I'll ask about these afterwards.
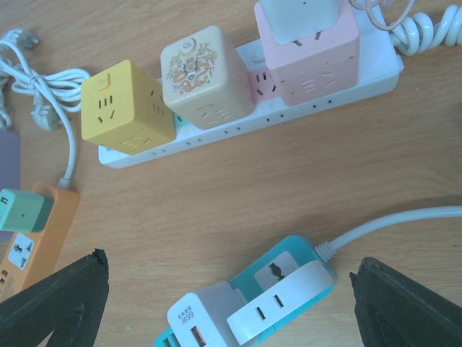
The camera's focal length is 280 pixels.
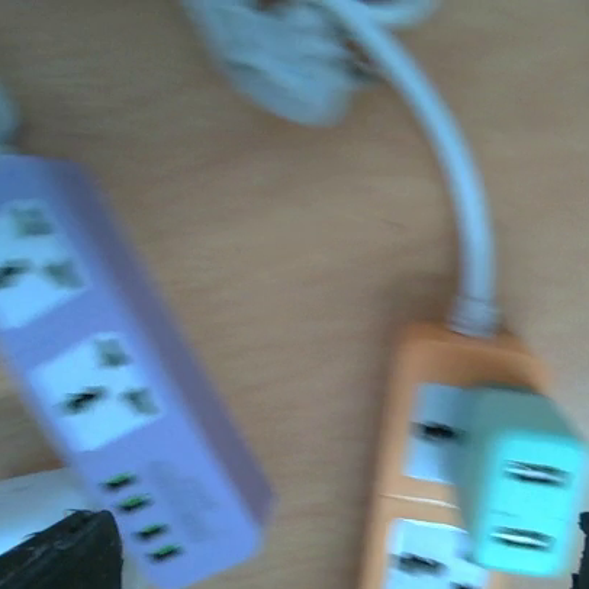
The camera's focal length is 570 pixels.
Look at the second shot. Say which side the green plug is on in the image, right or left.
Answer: right
